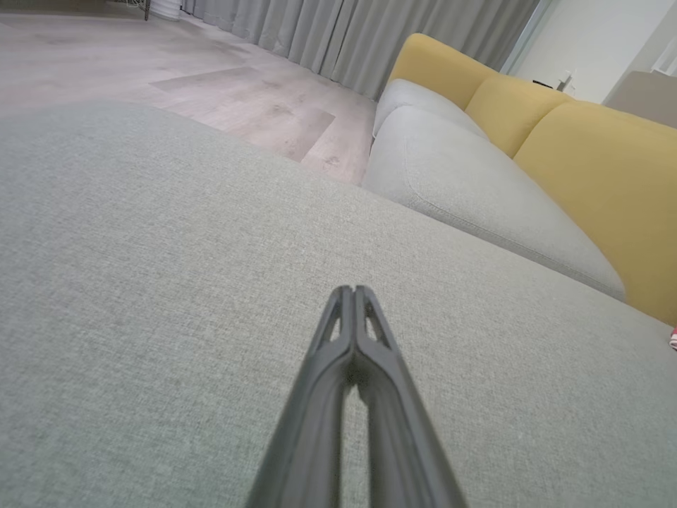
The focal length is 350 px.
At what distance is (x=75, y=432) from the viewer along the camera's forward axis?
0.127 meters

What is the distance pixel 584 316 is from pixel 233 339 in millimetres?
362

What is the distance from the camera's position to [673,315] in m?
0.633

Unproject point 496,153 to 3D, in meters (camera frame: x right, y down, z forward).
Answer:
(0.558, -0.356, 1.204)

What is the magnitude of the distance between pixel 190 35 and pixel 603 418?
10.047 feet

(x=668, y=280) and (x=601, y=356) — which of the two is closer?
(x=601, y=356)

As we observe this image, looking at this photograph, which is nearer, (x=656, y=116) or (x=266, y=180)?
(x=266, y=180)

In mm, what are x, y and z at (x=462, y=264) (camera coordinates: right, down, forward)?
(125, 10, 341)

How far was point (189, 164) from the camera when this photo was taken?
310 mm

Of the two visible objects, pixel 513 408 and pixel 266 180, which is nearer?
pixel 513 408

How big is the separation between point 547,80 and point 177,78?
85.66 inches

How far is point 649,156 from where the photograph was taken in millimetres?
831

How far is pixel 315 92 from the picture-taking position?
8.538 feet

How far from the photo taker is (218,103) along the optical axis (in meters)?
1.598

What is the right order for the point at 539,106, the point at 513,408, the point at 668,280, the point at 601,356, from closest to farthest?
the point at 513,408 → the point at 601,356 → the point at 668,280 → the point at 539,106

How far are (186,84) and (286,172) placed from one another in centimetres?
157.7

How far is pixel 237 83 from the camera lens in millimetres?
1983

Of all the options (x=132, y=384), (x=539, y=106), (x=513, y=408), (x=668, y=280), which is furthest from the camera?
(x=539, y=106)

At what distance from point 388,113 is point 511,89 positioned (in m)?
0.755

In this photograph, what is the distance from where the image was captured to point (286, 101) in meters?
2.083

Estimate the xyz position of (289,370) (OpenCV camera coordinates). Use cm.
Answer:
(-2.5, 6.0, 17.7)

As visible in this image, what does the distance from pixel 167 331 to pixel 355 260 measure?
0.147 m

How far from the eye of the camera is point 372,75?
329.0 centimetres
